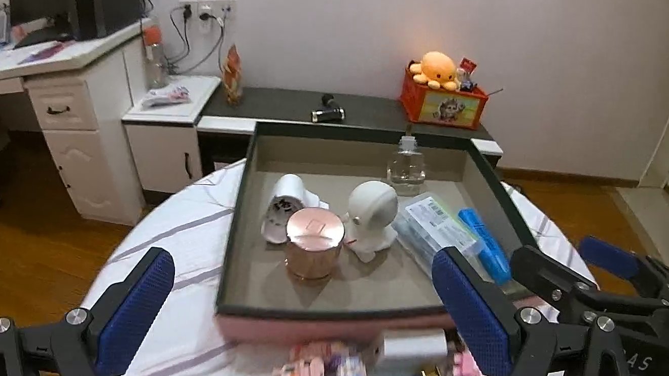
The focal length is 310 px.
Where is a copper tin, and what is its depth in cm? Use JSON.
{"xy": [314, 231], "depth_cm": 23.6}
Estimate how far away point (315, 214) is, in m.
0.25
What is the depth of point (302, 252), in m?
0.23
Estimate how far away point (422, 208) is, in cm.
29.1
